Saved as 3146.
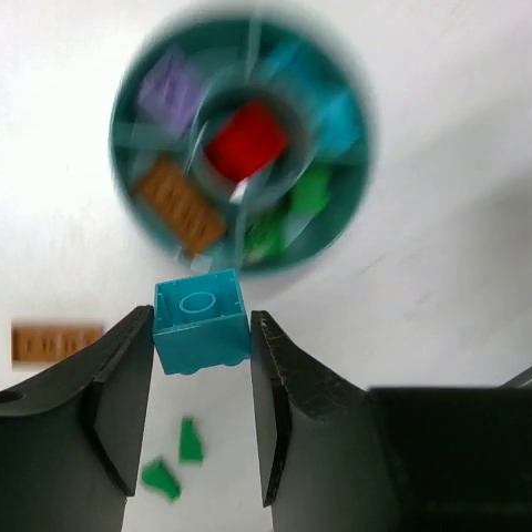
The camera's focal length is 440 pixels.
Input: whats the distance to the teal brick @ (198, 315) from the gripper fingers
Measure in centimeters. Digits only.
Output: 0.2
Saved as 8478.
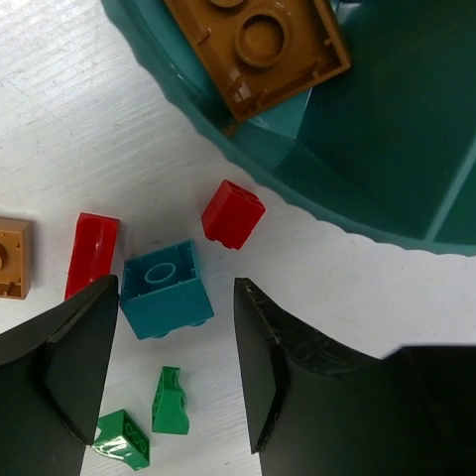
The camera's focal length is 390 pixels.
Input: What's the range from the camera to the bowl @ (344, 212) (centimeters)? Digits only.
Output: 6.3
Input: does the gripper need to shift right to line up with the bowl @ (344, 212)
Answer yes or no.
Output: Yes
